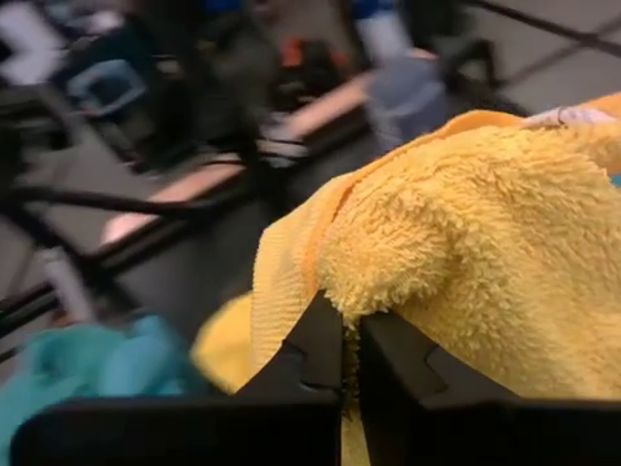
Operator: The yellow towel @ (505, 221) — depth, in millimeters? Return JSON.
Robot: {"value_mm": 91}
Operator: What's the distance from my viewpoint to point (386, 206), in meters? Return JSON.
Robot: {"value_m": 0.095}
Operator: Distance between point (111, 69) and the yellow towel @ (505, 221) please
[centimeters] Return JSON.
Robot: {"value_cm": 276.1}
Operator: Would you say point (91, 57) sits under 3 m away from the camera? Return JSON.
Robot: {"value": true}
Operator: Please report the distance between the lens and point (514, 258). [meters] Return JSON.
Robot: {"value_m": 0.089}
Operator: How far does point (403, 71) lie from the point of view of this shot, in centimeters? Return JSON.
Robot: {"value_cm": 53.3}
